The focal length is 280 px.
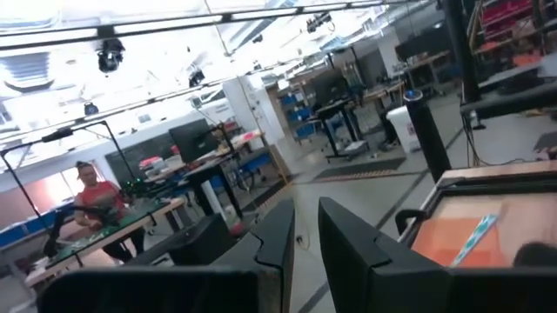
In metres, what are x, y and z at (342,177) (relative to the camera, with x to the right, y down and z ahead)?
(0.889, 0.271, 4.089)

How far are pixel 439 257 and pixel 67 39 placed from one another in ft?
12.617

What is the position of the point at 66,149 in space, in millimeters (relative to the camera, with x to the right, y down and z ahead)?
(-2684, -115, 3493)

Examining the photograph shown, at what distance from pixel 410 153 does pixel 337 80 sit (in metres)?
1.660

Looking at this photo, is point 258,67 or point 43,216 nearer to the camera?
point 43,216

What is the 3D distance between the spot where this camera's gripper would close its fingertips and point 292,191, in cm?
431.1

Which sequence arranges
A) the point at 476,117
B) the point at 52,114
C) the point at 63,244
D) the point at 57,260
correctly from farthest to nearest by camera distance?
the point at 52,114
the point at 63,244
the point at 57,260
the point at 476,117

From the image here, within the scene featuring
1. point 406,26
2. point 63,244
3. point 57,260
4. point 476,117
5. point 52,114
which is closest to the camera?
point 476,117

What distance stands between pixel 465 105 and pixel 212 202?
3.395 metres

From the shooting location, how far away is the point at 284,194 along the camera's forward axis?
14.581 ft

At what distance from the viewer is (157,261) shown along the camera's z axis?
2.400 metres

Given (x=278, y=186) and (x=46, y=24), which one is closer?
(x=46, y=24)

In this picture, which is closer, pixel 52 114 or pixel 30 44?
pixel 30 44

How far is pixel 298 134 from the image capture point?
587.6 centimetres

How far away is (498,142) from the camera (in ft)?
9.754

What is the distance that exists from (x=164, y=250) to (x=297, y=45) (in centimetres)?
463.1

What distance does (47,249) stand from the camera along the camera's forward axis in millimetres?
2435

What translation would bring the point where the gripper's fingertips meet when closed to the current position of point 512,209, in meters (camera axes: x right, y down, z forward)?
(0.496, 0.092, 0.501)

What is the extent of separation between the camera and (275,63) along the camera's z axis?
18.589 feet

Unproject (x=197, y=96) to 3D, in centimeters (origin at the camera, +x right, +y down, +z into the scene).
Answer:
(-156.4, -117.2, 530.4)

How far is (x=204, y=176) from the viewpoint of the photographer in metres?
3.413

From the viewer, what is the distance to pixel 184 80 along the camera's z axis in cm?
520.5

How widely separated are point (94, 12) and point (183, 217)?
2.439 metres

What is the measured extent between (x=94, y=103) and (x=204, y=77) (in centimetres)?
190.6

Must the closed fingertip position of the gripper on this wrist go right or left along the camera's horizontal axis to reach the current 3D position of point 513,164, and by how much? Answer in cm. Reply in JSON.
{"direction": "right", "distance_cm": 62.6}

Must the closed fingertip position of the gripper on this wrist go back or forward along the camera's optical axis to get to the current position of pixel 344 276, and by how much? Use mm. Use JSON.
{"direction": "back", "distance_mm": 34}

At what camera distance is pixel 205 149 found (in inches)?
134.36
